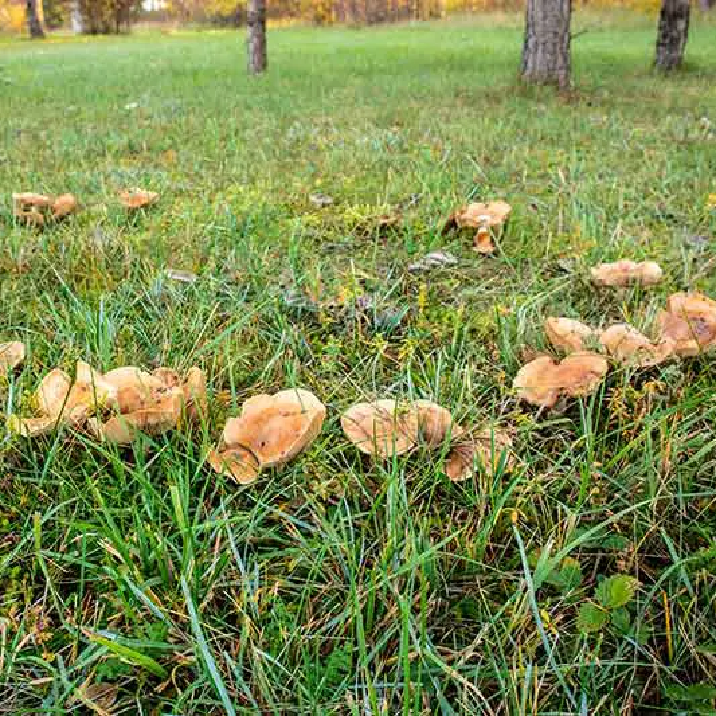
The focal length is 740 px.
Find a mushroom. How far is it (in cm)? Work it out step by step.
Pixel: (267, 433)
Opposite edges: (212, 468), (320, 400)
Size in the image = sqrt((320 - 212)^2 + (468 - 400)^2) = 128 px
Physical size: about 13.2 cm
Distance = focal length * physical size / size in the image = 740 * 13.2 / 128 = 76.3 cm
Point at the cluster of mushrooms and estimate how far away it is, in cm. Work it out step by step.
Pixel: (621, 339)
Opposite edges: (513, 384), (715, 301)
Size in the image = sqrt((715 - 513)^2 + (384 - 301)^2) = 218 px
Physical size: about 26.5 cm
Distance = focal length * physical size / size in the image = 740 * 26.5 / 218 = 90.0 cm
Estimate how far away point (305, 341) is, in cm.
103.9
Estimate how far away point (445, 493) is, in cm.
77.3
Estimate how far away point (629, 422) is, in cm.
83.7
